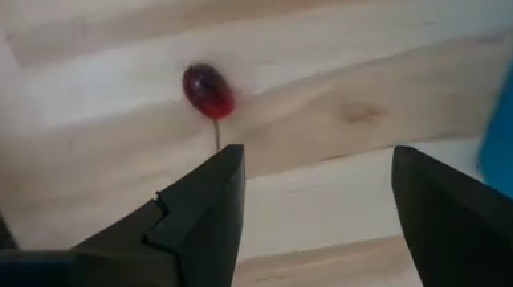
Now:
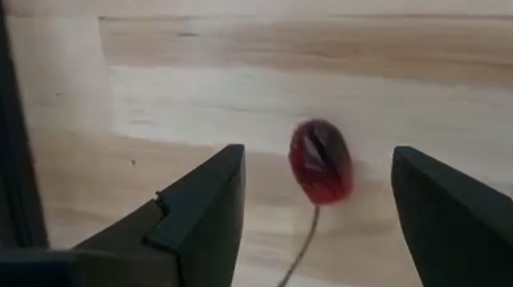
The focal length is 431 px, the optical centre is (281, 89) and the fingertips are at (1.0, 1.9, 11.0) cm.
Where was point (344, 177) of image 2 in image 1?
[227, 99]
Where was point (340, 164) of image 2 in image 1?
[221, 90]
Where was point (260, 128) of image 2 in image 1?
[159, 85]
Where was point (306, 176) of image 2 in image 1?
[200, 104]
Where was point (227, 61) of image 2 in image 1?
[122, 42]
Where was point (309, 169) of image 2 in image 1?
[200, 99]
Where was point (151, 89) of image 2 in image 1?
[67, 81]
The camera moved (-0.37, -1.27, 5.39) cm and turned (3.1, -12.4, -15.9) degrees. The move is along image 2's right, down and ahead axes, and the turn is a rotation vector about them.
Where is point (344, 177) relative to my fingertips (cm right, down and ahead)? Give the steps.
In image 1: (227, 99)
Lens distortion: small
With the camera's turn undone = (227, 99) rotated by (-3.1, 12.4, 15.9) degrees = (316, 120)
Shift in y = 120 − 177 = -57 px
Pixels from centre = 120 − 89 = 31 px
Depth = (focal length × move down − pixels from centre × move ahead) / shift = (431 × (-1.27) − 31 × 5.39) / (-57) = (-547.37 − 167.09) / (-57) = -714.46 / (-57) = 12.5 cm
Right of the camera = (x − centre x) × depth / focal length = (344 − 281) × 12.5 / 431 = 1.8 cm
Down from the camera = (y − centre y) × depth / focal length = (177 − 89) × 12.5 / 431 = 2.6 cm
Offset = (right, down, depth) − fingertips = (1.8, 2.6, 12.5) − (1.0, 1.9, 11.0) = (0.8, 0.7, 1.5) cm
Between the fingers? maybe
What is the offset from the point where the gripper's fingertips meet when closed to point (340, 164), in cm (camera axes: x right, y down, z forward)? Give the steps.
In image 1: (221, 90)
Lens distortion: small
With the camera's turn undone = (221, 90) rotated by (-3.1, 12.4, 15.9) degrees = (312, 110)
Shift in y = 110 − 164 = -54 px
Pixels from centre = 110 − 89 = 21 px
Depth = (focal length × move down − pixels from centre × move ahead) / shift = (431 × (-1.27) − 21 × 5.39) / (-54) = (-547.37 − 113.19) / (-54) = -660.56 / (-54) = 12.2 cm
Right of the camera = (x − centre x) × depth / focal length = (340 − 281) × 12.2 / 431 = 1.7 cm
Down from the camera = (y − centre y) × depth / focal length = (164 − 89) × 12.2 / 431 = 2.1 cm
Offset = (right, down, depth) − fingertips = (1.7, 2.1, 12.2) − (1.0, 1.9, 11.0) = (0.7, 0.2, 1.2) cm
Between the fingers? maybe
